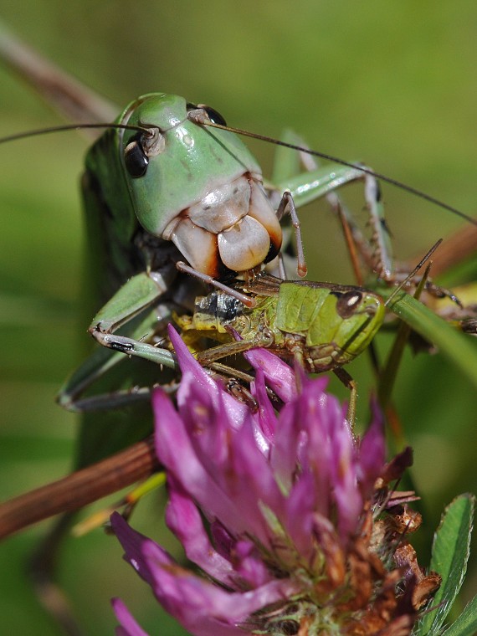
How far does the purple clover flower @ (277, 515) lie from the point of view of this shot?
About 5.8 centimetres.
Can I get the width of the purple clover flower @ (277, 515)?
About 1.8 centimetres.
